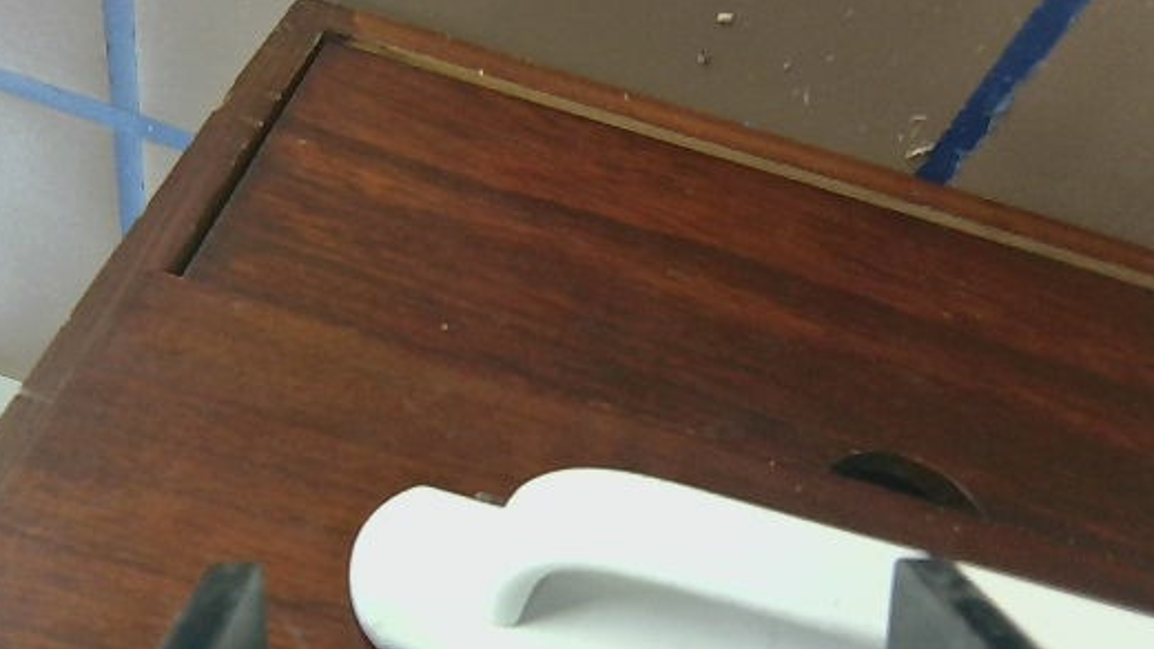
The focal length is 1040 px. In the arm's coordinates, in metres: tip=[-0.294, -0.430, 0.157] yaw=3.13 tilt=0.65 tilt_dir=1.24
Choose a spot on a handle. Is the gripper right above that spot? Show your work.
Handle: pixel (663, 614)
Where the gripper would land: (574, 563)
Offset right in the picture ≈ 0.014 m
Offset up in the picture ≈ -0.006 m
Picture right, in the arm's axes = (cos(yaw), sin(yaw)) = (cos(3.13), sin(3.13)) = (-1.000, 0.012)
Picture up, in the arm's axes = (-sin(yaw), cos(yaw)) = (-0.012, -1.000)
Move = offset right × picture right + offset up × picture up = 0.014 × (-1.000, 0.012) + (-0.006) × (-0.012, -1.000) = (-0.014, 0.006) m
New position = tip + move = (-0.294, -0.430) + (-0.014, 0.006) = (-0.308, -0.424) m
Distance to move = √((-0.014)² + 0.006²) = 0.015 m
Lined up (within 0.02 m)? 0.015 < 0.02, so yes
